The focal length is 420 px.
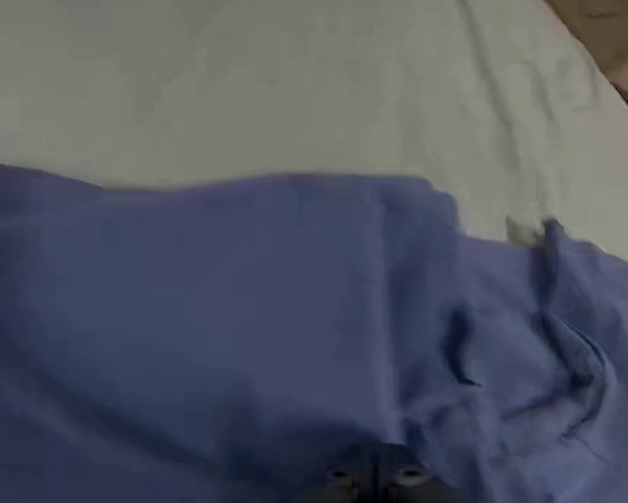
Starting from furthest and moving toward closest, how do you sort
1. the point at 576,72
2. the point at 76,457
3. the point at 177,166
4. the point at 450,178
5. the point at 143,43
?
the point at 576,72 > the point at 450,178 > the point at 143,43 > the point at 177,166 > the point at 76,457

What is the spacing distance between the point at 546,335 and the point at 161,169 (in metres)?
0.182

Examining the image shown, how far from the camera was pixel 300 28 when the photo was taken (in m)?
0.237

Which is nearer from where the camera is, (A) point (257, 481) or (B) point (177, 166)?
(A) point (257, 481)

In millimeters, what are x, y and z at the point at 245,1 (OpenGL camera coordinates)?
(-46, 153, -230)

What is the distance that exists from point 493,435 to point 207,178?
5.83 inches

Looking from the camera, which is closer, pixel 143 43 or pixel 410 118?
pixel 143 43

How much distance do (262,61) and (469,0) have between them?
0.339 meters

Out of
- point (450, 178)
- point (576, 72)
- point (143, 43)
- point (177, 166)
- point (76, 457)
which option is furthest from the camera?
point (576, 72)

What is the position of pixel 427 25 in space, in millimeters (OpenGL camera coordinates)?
(89, 192, -314)

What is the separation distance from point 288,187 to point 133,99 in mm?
82

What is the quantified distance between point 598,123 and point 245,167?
0.440 m

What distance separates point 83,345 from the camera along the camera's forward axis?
0.108 meters

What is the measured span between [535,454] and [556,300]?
0.255ft

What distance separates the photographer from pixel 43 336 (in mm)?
105

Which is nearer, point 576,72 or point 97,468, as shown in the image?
point 97,468

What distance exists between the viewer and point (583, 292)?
181 mm

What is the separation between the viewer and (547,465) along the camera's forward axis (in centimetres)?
13.9

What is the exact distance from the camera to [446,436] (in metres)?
0.133

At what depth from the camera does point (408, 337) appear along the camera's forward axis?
0.145 m

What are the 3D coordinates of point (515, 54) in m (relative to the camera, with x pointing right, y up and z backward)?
(0.204, 0.211, -0.377)

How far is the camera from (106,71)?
0.549 ft

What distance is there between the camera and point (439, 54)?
0.294 m
